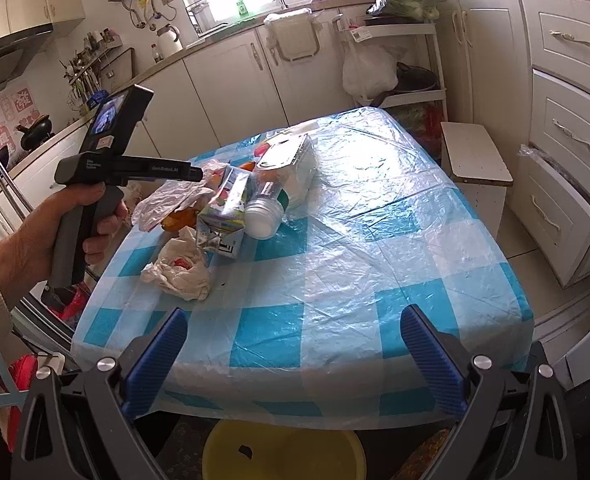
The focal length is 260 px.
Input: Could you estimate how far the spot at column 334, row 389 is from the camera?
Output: 16.3 centimetres
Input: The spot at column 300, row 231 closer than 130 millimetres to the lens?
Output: No
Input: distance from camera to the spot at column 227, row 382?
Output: 17.4 centimetres
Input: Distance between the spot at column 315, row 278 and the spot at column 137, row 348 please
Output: 16.2 centimetres
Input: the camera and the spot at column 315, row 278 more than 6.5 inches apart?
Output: Yes
